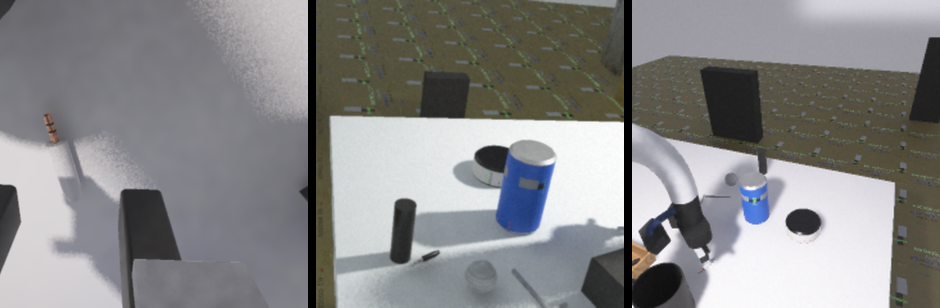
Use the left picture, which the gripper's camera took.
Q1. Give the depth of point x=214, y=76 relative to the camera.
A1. 0.123 m from the camera.

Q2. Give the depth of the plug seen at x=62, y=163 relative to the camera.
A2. 0.119 m from the camera.

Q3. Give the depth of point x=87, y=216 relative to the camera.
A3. 0.146 m from the camera.

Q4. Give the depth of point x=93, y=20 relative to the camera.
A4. 0.105 m from the camera.

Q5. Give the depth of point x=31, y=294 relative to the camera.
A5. 0.168 m from the camera.

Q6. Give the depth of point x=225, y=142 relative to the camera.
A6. 0.138 m from the camera.

